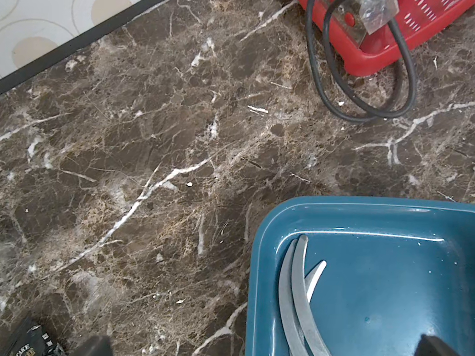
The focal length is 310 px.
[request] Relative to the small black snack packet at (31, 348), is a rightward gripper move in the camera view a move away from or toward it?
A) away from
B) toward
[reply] A
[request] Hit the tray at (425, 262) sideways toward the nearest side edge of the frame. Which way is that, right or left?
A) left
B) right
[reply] B
